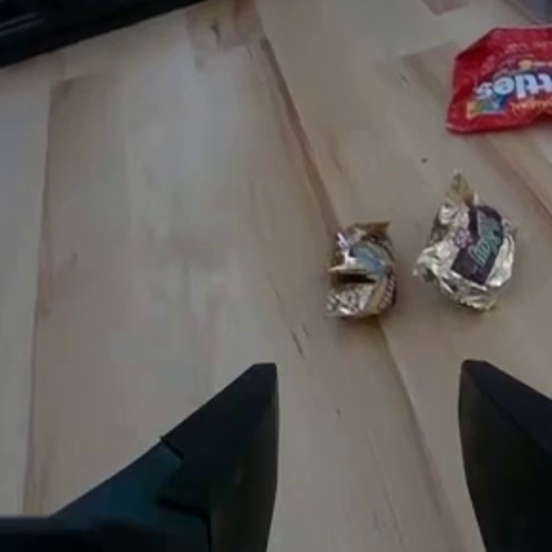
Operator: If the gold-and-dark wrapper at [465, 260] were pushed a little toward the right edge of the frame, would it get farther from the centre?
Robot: yes
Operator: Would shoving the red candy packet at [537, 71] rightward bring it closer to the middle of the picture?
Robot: no
